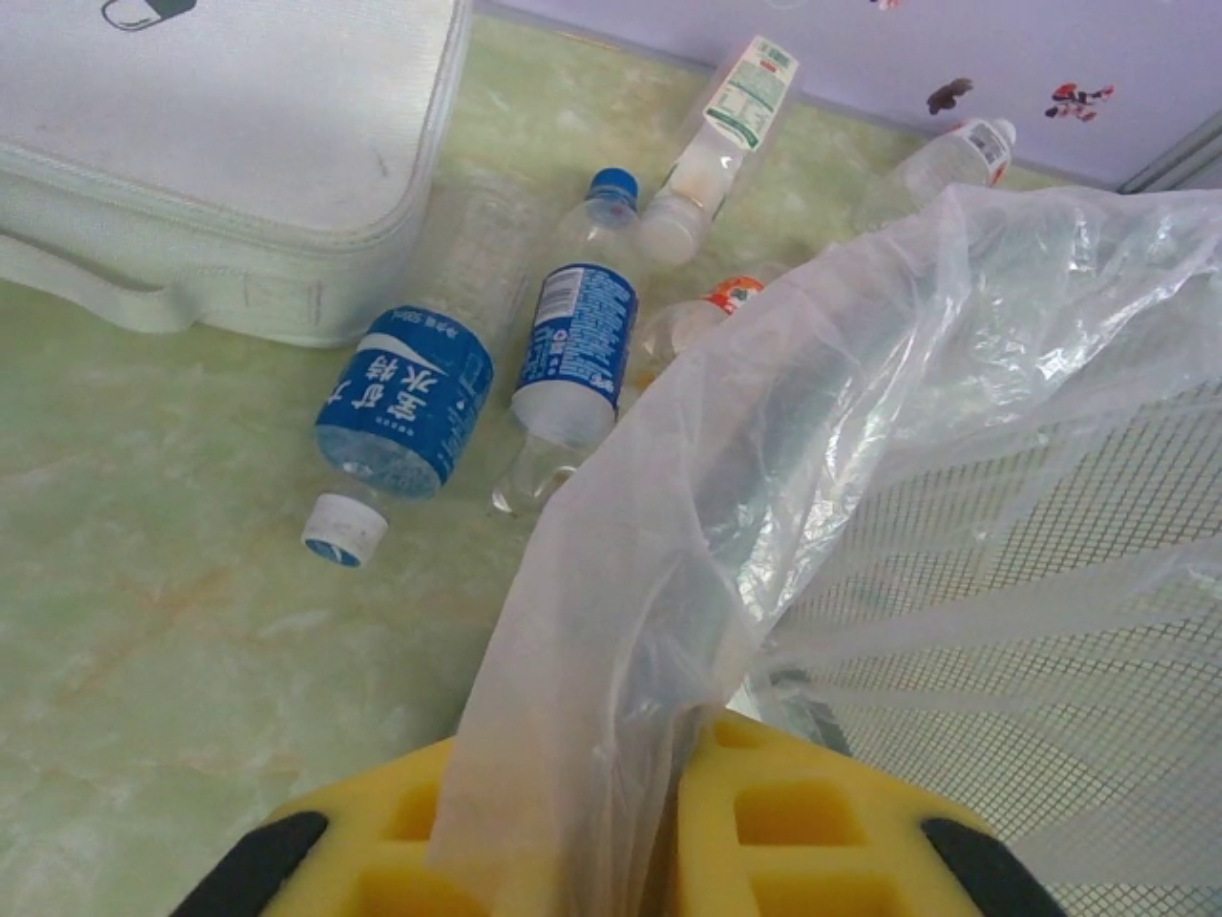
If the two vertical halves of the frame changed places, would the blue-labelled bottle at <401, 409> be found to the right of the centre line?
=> yes
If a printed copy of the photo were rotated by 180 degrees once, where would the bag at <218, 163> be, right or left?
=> right
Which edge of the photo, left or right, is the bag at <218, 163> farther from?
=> right
